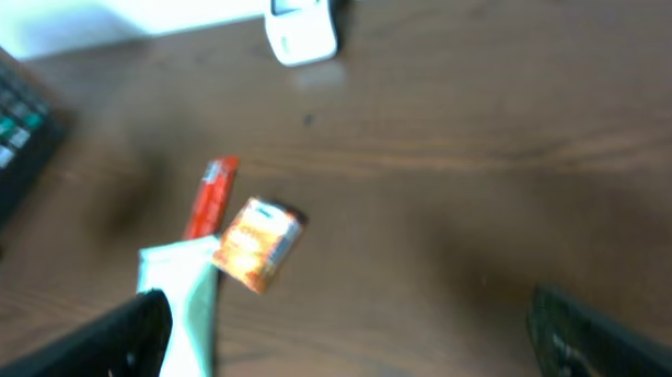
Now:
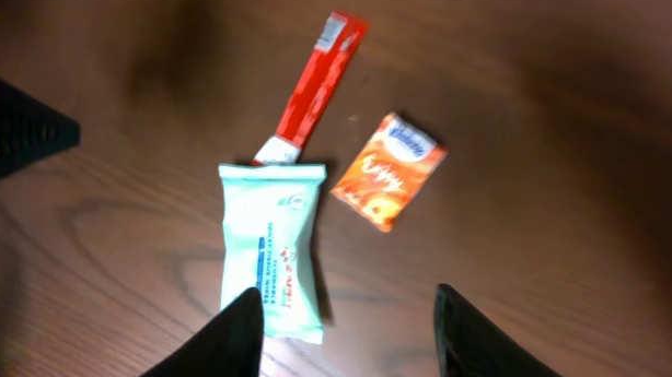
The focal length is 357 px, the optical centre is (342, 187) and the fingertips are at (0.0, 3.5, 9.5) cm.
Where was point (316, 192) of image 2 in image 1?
[211, 268]
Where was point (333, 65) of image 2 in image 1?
[219, 188]
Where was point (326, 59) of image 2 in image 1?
[214, 186]
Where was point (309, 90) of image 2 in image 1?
[204, 206]
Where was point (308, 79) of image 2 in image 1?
[202, 201]
